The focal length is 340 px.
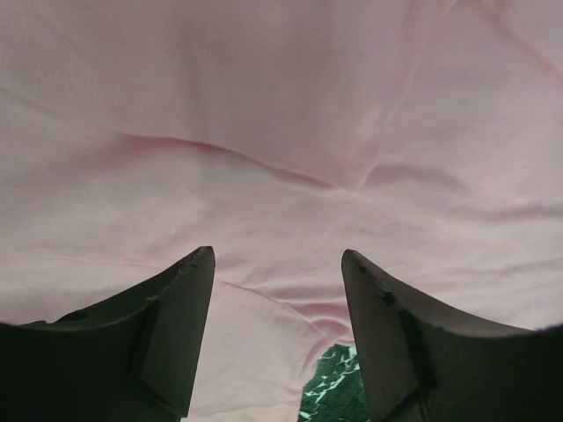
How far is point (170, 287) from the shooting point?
0.098 metres

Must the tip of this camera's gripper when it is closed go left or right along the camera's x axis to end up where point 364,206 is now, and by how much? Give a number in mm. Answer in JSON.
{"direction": "right", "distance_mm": 49}

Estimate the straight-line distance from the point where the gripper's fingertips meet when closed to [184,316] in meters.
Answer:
0.053

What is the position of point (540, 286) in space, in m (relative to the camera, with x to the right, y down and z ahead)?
(0.196, 0.055, 0.257)

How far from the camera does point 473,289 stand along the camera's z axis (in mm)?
246

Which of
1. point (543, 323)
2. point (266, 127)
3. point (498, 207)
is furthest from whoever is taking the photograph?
point (543, 323)

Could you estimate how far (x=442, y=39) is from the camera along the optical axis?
163 mm

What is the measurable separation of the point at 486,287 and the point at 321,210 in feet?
0.482

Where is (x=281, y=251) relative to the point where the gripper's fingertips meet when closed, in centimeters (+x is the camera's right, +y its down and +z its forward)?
(0.1, 0.2, 5.2)

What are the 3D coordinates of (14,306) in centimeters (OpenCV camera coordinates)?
(-15.0, 5.2, 19.0)

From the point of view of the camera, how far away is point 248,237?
0.641 feet

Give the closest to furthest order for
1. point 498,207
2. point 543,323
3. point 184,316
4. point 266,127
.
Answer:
point 184,316 < point 266,127 < point 498,207 < point 543,323

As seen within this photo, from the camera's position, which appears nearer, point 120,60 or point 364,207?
point 120,60

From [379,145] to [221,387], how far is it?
20.0 cm

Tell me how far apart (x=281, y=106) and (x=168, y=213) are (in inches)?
3.16

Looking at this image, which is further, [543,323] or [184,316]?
[543,323]

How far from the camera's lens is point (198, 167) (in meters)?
0.173

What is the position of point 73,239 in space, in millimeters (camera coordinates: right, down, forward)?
(-110, 13, 179)

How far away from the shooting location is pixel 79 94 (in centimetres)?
14.9

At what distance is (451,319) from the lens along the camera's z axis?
0.249 ft

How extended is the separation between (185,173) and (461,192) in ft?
0.529

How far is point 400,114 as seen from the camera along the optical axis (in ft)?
0.583

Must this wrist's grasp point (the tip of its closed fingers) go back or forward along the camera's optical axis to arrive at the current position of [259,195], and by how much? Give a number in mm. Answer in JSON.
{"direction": "forward", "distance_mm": 36}

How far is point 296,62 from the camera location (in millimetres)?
158

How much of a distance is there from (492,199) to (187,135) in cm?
18.5

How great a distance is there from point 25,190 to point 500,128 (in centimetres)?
25.0
